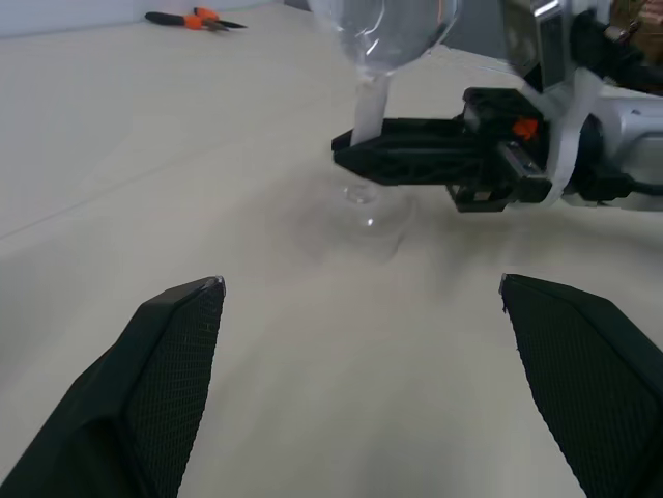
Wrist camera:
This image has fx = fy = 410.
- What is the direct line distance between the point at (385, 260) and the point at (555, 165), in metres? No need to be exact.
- approximately 0.10 metres
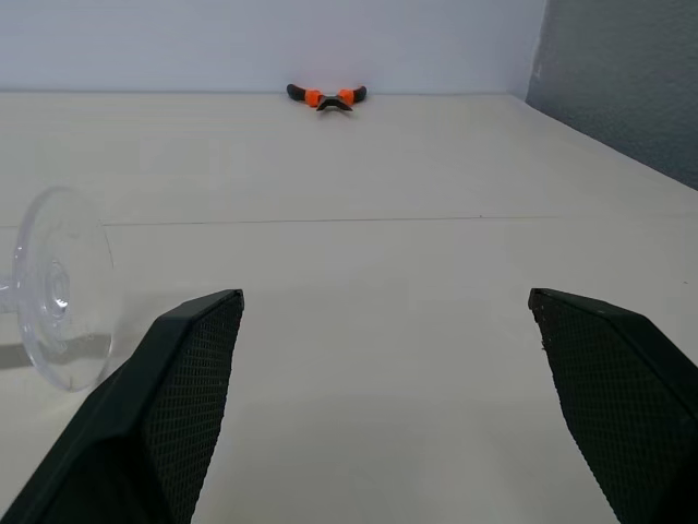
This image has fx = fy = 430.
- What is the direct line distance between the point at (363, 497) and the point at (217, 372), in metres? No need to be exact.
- approximately 0.08 metres
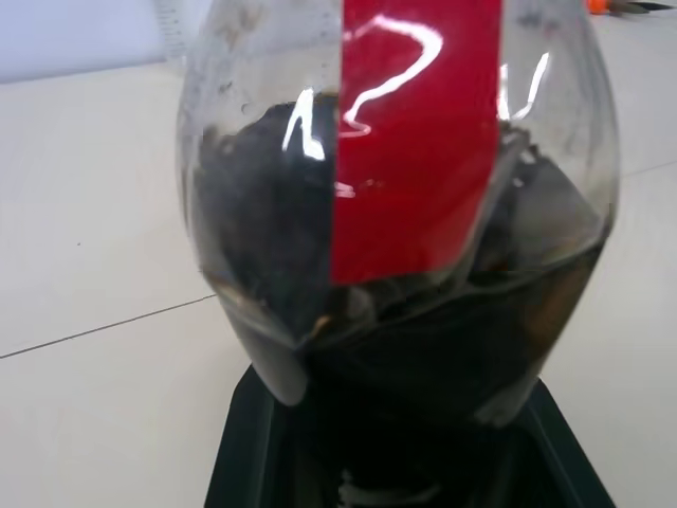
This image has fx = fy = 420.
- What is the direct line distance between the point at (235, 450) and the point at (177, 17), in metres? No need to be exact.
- approximately 0.46 metres
